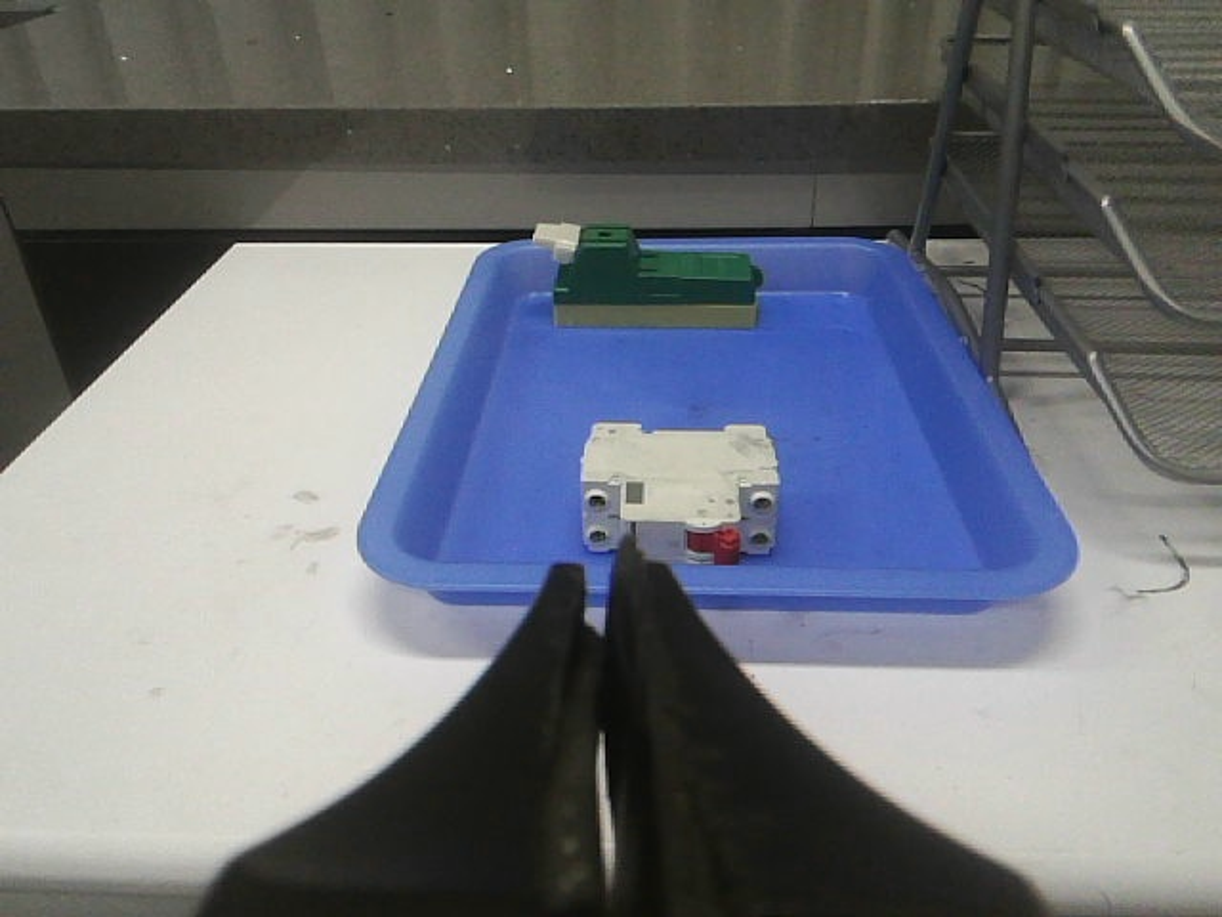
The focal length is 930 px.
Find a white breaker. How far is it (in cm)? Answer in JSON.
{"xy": [694, 491], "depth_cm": 35.3}
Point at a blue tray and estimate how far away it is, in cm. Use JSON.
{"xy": [919, 507], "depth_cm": 39.7}
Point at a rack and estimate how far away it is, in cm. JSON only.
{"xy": [1089, 182], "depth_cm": 36.8}
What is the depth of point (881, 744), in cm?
29.7
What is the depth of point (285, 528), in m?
0.396
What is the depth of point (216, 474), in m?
0.432
